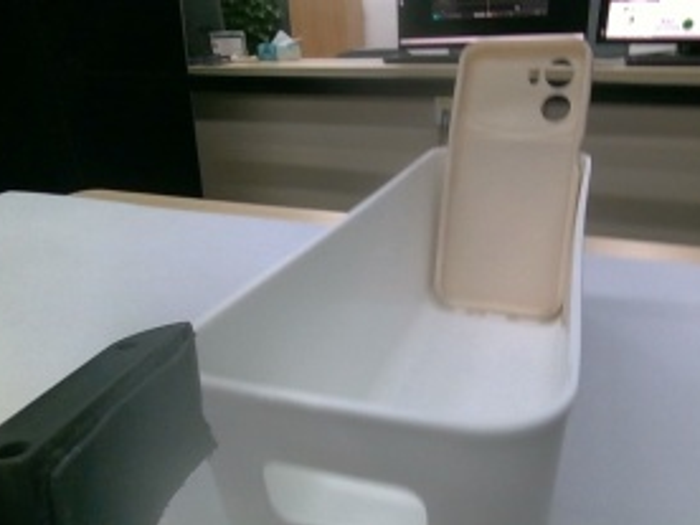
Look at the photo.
The phone case at (521, 105): how long?
Answer: about 16.8 cm
The phone case at (521, 105) less wide than 20 cm?
Answer: yes
So how far away from us is the phone case at (521, 105) in this picture?
Answer: about 34.1 cm
